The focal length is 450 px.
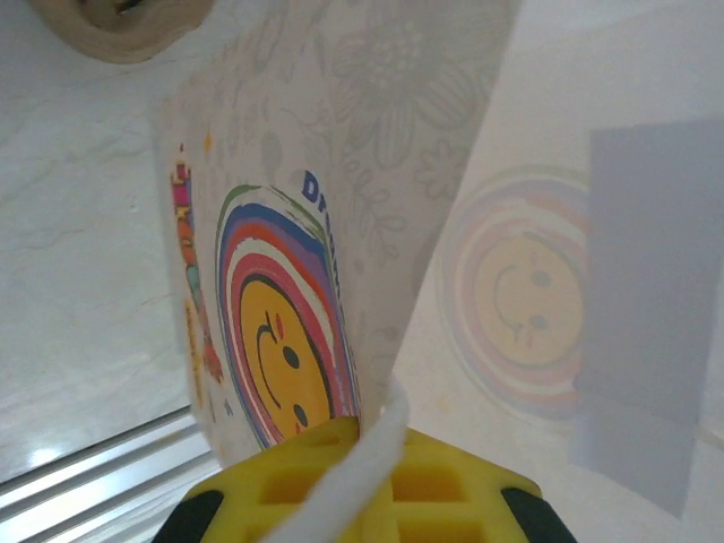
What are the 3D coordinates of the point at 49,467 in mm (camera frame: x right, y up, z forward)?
(-217, -138, 311)

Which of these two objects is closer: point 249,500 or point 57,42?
point 249,500

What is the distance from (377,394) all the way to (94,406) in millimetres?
308

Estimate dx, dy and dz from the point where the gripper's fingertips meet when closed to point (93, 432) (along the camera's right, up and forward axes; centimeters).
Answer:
(-19.4, -8.2, 23.1)

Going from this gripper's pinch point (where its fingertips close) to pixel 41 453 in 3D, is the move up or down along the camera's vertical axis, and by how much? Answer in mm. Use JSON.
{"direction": "down", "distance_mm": 90}

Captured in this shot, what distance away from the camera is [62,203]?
0.969 feet

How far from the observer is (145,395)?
13.45 inches

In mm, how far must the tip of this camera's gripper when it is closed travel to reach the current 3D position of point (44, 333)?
296

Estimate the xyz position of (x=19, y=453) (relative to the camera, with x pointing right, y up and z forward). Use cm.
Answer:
(-22.9, -12.3, 30.0)

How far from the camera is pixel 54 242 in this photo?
0.296 metres

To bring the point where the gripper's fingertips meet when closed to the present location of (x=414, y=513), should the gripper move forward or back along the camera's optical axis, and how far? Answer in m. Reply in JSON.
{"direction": "back", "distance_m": 0.035}

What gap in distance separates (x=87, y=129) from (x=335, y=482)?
0.320 meters

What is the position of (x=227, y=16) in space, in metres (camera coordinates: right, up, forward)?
(-0.099, 0.198, 0.340)

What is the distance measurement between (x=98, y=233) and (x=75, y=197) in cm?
2.8

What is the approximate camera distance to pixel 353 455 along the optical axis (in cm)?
7.2

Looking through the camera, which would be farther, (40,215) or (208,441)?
(208,441)

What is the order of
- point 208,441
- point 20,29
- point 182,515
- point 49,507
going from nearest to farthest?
point 182,515 < point 20,29 < point 49,507 < point 208,441

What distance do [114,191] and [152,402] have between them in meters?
0.162

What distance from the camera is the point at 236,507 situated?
0.059 metres

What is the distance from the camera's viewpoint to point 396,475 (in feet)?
0.229

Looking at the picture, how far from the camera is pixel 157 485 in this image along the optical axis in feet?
1.170

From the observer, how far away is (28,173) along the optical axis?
283 mm

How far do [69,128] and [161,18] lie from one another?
3.94 inches

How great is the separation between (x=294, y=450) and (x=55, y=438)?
0.323m

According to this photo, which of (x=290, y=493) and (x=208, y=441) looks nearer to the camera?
(x=290, y=493)

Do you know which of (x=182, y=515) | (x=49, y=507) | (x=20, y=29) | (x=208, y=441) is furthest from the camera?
(x=208, y=441)

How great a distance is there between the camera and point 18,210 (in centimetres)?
28.2
